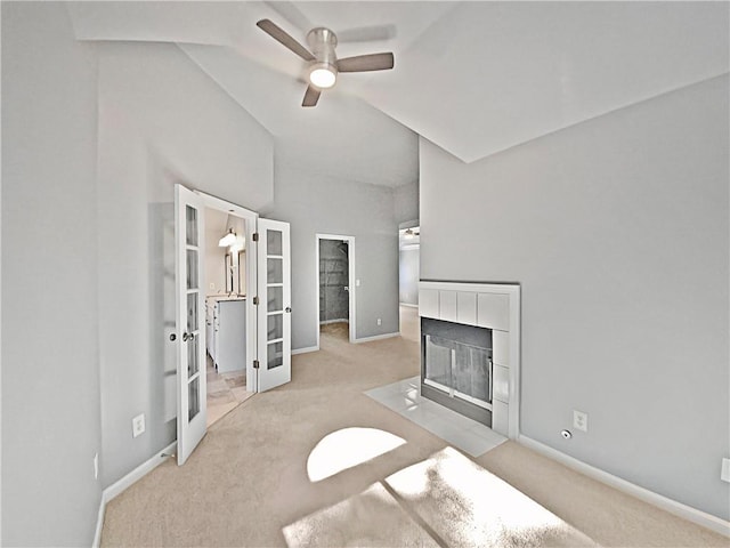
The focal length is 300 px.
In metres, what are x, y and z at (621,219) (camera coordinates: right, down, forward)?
(1.59, -0.34, 1.88)

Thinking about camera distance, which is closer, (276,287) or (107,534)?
(107,534)

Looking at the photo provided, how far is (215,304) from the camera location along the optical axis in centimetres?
414

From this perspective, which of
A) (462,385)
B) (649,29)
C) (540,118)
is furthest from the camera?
(462,385)

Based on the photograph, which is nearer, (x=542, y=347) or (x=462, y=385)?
(x=542, y=347)

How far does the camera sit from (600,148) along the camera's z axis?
1.97 m

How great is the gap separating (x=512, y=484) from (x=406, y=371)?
7.41ft

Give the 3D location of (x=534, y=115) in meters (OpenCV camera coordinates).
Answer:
(1.17, -1.09, 2.10)

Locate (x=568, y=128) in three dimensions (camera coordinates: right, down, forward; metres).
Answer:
(1.43, -1.02, 2.12)

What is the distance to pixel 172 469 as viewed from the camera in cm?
208

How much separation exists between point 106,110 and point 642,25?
2896 mm

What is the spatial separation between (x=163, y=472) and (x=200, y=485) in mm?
339

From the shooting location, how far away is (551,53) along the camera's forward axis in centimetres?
166

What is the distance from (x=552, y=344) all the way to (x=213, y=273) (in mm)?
5803

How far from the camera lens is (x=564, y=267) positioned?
7.07 ft

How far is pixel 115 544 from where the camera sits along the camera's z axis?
4.97 ft

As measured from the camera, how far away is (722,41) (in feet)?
4.73

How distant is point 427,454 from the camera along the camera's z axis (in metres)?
2.25

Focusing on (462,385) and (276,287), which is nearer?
(462,385)

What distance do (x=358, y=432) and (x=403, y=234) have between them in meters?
7.97

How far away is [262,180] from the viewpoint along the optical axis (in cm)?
358

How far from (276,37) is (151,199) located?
1.33m

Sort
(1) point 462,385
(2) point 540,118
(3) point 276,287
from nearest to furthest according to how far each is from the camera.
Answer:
(2) point 540,118, (1) point 462,385, (3) point 276,287
